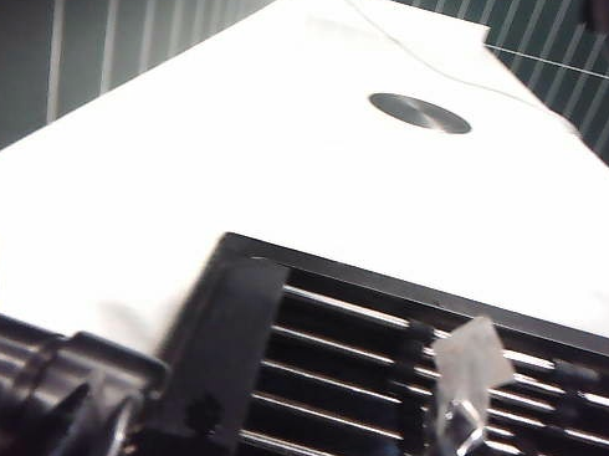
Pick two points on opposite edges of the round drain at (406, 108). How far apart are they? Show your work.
True size ≈ 16.1 cm
Edge pixels: (369, 98), (470, 127)
Size in the image = √((470 − 369)² + (127 − 98)²) = 105 px
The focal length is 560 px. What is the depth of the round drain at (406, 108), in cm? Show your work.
Distance from the camera = focal length × true size / size in the image = 560 × 16.1 / 105 = 85.9 cm
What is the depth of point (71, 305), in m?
0.31
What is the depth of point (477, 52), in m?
1.61
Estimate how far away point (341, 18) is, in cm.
151.6
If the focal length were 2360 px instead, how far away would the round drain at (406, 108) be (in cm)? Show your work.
Distance from the camera = focal length × true size / size in the image = 2360 × 16.1 / 105 = 361.9 cm
